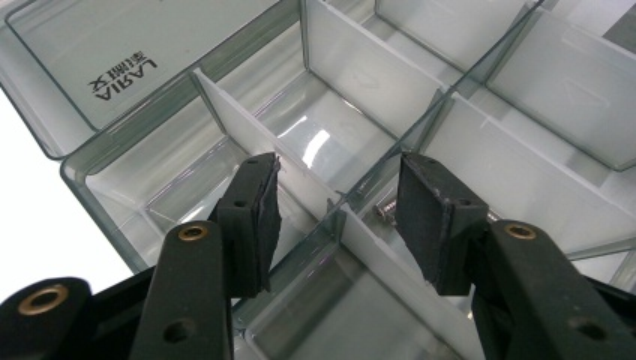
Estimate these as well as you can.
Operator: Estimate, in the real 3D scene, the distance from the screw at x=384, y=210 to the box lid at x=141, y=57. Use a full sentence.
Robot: The screw at x=384, y=210 and the box lid at x=141, y=57 sit about 138 mm from each other.
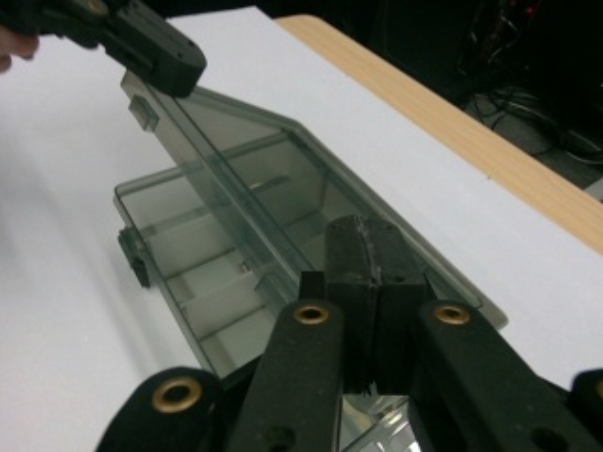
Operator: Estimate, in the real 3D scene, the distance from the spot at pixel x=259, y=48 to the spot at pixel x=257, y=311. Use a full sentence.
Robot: The spot at pixel x=259, y=48 and the spot at pixel x=257, y=311 sit about 348 mm from each other.
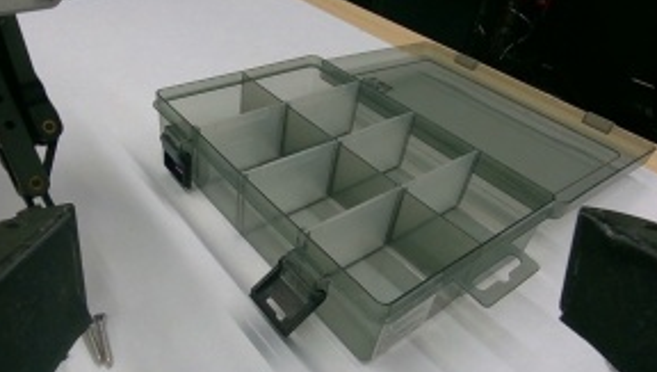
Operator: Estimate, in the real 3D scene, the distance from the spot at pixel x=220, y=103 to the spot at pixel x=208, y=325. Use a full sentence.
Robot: The spot at pixel x=220, y=103 and the spot at pixel x=208, y=325 sit about 160 mm from each other.
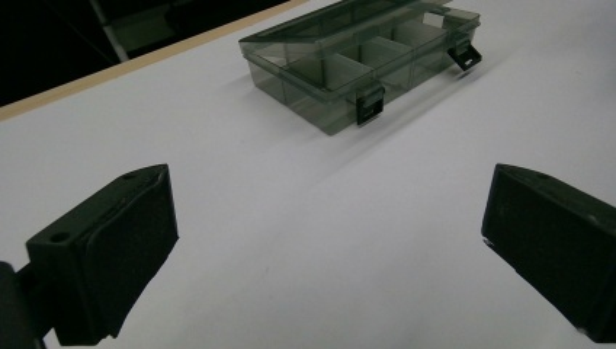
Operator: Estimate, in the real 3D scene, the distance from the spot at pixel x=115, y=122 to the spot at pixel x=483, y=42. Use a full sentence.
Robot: The spot at pixel x=115, y=122 and the spot at pixel x=483, y=42 sit about 399 mm from each other.
